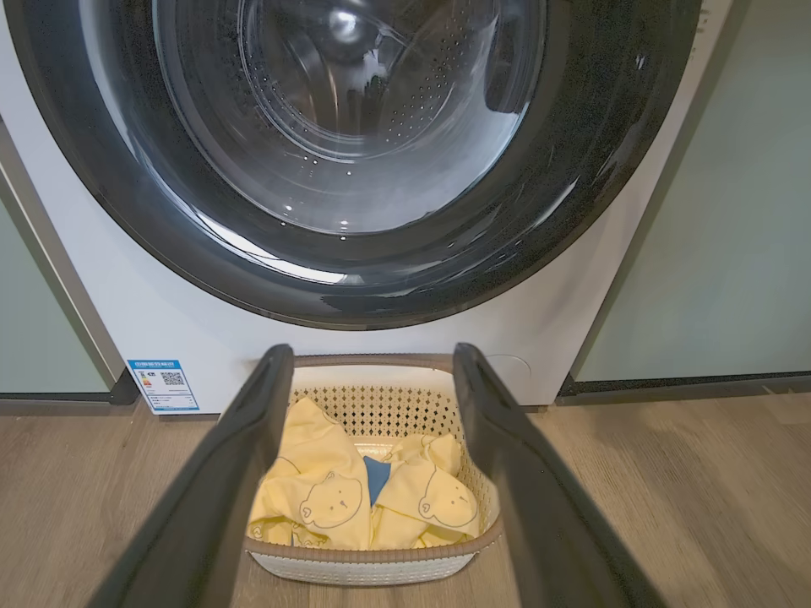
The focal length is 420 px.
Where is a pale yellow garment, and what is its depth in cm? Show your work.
Location: (427, 505)
Edges: (380, 492), (468, 489)
Span in the image = √((468 - 380)² + (492 - 489)²) = 88 px
Physical span ≈ 10.1 cm
Depth = focal length · physical span / span in the image = 420 · 10.1 / 88 = 48.2 cm
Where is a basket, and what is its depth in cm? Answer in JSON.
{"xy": [385, 393], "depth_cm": 56.5}
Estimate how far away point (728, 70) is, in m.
0.333
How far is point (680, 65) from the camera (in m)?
0.281
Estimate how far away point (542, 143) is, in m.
0.341
